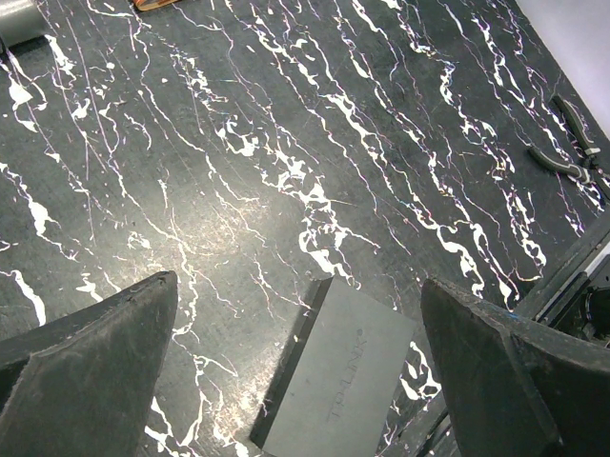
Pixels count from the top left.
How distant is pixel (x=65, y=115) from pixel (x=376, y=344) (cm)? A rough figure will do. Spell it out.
thirty-four centimetres
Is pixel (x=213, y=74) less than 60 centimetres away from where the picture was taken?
yes
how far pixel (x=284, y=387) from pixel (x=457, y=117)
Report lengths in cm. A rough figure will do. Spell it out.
forty centimetres
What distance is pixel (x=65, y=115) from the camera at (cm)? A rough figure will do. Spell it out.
thirty-six centimetres
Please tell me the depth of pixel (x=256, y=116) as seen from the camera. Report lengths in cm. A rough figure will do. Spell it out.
forty-two centimetres
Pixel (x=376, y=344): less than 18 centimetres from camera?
no
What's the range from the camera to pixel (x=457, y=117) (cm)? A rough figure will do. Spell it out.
fifty-three centimetres
